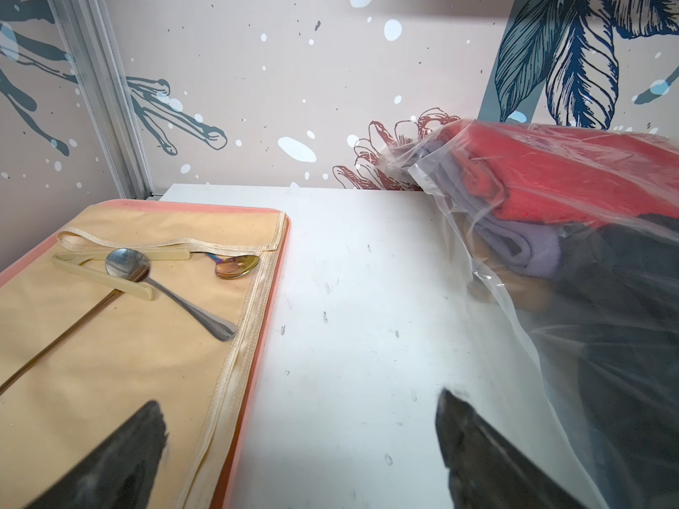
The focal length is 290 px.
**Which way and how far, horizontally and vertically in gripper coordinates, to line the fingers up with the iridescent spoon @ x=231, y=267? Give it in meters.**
left: 0.073; down: 0.062

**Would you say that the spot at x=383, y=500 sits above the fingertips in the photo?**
no

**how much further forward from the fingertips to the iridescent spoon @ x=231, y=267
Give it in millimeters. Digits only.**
194

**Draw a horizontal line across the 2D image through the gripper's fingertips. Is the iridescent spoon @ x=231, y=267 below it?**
no

